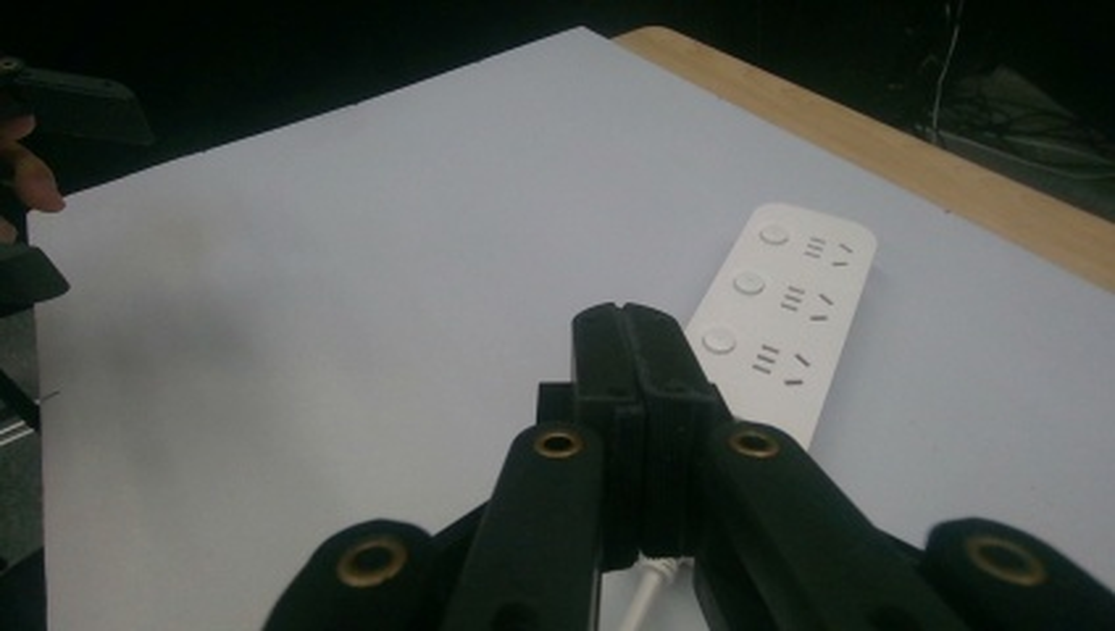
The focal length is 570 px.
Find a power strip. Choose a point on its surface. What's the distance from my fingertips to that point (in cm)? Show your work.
Where the fingertips would meet: at (601, 359), depth ≈ 11.2 cm
Power strip: at (769, 327), depth ≈ 26.1 cm
Ahead = object depth - fingertip depth = 26.1 - 11.2 = 14.9 cm
Right of the fingertips ≈ 8.9 cm
Down from the fingertips ≈ -0.4 cm
Distance = √(ahead² + right² + down²) = √(14.9² + 8.9² + (-0.4)²) = 17.4 cm
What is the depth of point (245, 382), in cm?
29.8
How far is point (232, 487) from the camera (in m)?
0.258
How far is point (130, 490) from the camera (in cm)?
25.9
